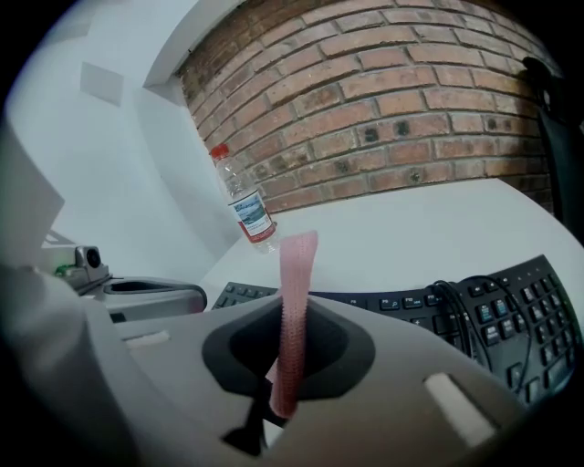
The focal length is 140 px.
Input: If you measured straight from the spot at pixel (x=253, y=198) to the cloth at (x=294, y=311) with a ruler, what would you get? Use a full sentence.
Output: In the real scene, the spot at pixel (x=253, y=198) and the cloth at (x=294, y=311) are separated by 20.6 cm, point to point.
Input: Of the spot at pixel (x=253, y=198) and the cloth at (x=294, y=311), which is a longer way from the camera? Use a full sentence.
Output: For the spot at pixel (x=253, y=198) versus the cloth at (x=294, y=311), the deeper object is the spot at pixel (x=253, y=198).
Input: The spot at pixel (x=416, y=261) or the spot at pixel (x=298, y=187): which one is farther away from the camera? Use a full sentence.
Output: Of the spot at pixel (x=416, y=261) and the spot at pixel (x=298, y=187), the one with the larger depth is the spot at pixel (x=298, y=187).
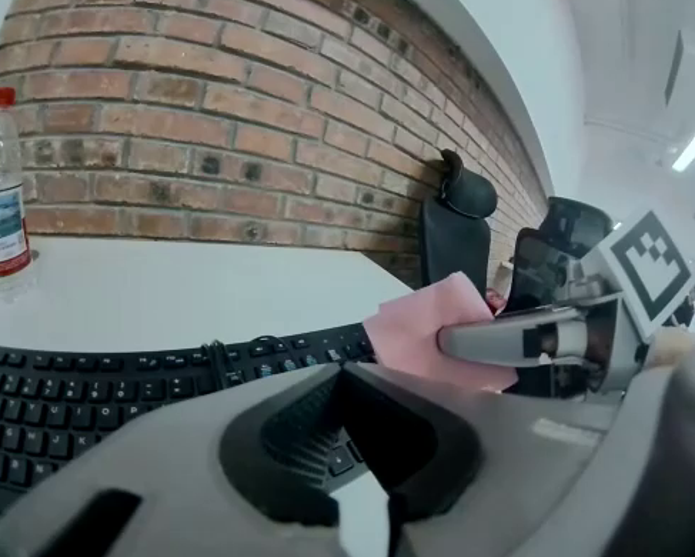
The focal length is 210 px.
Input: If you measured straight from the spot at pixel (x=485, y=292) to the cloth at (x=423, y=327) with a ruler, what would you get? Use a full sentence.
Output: In the real scene, the spot at pixel (x=485, y=292) and the cloth at (x=423, y=327) are separated by 72.3 cm, point to point.
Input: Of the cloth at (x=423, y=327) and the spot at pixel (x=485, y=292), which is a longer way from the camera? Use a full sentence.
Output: For the cloth at (x=423, y=327) versus the spot at pixel (x=485, y=292), the deeper object is the spot at pixel (x=485, y=292).
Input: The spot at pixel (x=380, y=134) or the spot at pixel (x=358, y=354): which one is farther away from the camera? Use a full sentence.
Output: Of the spot at pixel (x=380, y=134) and the spot at pixel (x=358, y=354), the one with the larger depth is the spot at pixel (x=380, y=134).
